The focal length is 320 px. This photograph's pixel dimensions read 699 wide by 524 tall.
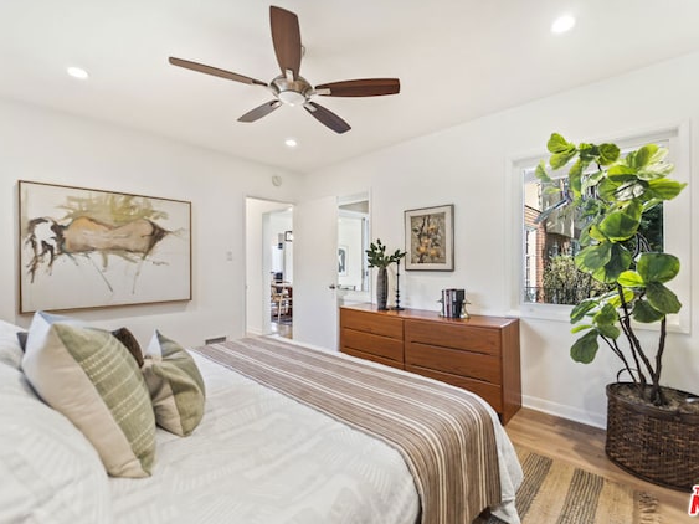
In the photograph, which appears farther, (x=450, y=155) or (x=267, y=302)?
(x=267, y=302)

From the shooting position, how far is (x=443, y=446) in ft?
3.98

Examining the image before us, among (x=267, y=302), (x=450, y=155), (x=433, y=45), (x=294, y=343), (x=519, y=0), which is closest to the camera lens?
(x=519, y=0)

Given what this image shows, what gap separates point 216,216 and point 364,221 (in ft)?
6.66

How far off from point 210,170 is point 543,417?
13.4 ft

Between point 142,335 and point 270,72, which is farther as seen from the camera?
point 142,335

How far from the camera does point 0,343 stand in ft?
3.75

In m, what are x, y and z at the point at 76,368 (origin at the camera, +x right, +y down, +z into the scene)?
(-0.75, 0.29, 0.89)

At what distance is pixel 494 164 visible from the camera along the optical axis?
2947mm

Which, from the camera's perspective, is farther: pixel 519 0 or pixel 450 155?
pixel 450 155

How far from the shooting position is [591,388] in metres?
2.47

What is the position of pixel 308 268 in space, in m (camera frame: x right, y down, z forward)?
(-0.57, 0.10, 4.57)

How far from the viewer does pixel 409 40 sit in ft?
6.36

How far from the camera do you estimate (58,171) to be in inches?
112

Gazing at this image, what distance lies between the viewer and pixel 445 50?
2028mm

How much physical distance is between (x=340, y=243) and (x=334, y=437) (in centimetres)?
362

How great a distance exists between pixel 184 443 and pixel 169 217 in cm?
284

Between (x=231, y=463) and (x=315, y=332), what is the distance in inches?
134

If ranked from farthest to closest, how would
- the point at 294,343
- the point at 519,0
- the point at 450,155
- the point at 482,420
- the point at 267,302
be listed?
the point at 267,302 → the point at 450,155 → the point at 294,343 → the point at 519,0 → the point at 482,420

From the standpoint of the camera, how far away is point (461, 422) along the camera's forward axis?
1.33 metres

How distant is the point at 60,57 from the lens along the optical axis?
2102 mm

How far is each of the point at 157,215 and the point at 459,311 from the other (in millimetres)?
3106

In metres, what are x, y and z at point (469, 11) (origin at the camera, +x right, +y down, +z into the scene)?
(0.64, -1.33, 1.73)
